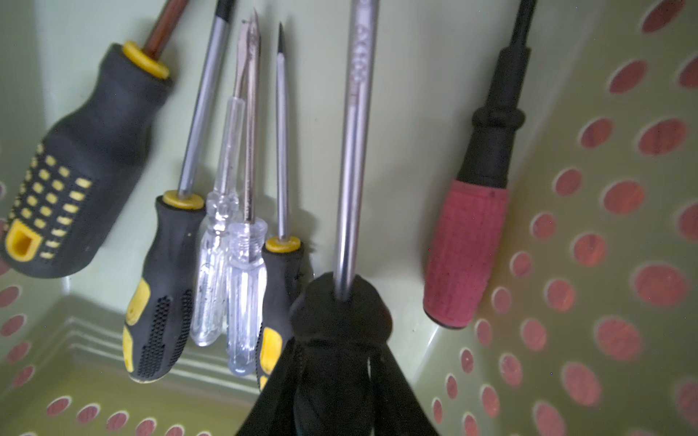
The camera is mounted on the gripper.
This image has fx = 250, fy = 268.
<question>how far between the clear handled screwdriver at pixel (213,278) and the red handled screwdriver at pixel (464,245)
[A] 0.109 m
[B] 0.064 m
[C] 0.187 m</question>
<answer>A</answer>
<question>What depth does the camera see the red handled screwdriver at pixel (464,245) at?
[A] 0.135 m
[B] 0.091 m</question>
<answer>B</answer>
